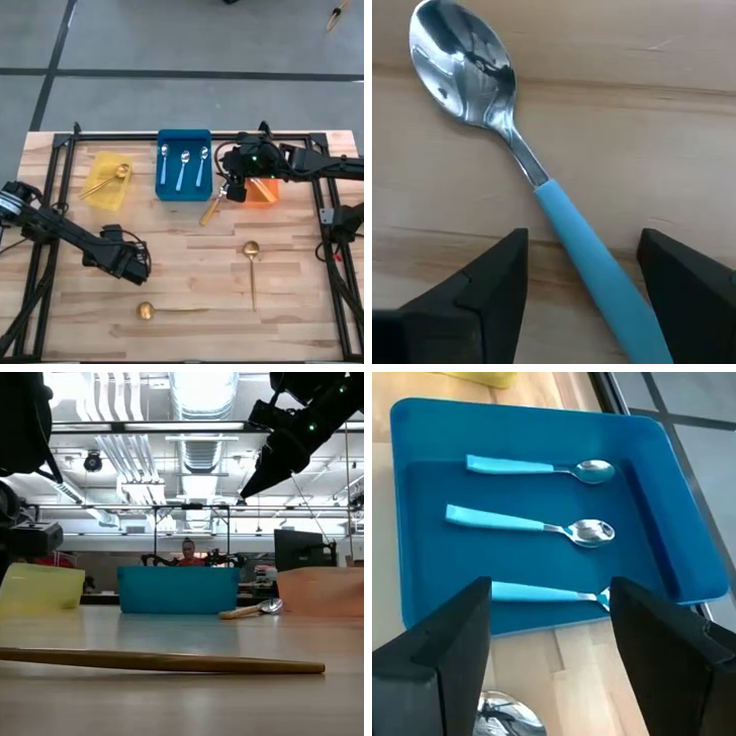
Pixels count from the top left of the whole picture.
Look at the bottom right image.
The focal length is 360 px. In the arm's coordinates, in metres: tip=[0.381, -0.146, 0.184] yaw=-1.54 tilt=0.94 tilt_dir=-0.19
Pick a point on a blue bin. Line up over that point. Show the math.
Blue bin: pixel (422, 592)
Where the gripper would land: (466, 685)
Gap right in the picture ~ -0.041 m
Gap up in the picture ~ 0.065 m
Picture right, in the arm's axes = (cos(yaw), sin(yaw)) = (cos(-1.54), sin(-1.54)) = (0.031, -1.000)
Picture up, in the arm's axes = (-sin(yaw), cos(yaw)) = (1.000, 0.031)
Move = gap right * picture right + gap up * picture up = -0.041 * (0.031, -1.000) + 0.065 * (1.000, 0.031) = (0.064, 0.043) m
Target = tip + move = (0.381, -0.146) + (0.064, 0.043) = (0.445, -0.103) m
Distance to move = sqrt(0.064**2 + 0.043**2) = 0.077 m
Lined up before the move (within 0.02 m)? 0.077 >= 0.02, so no
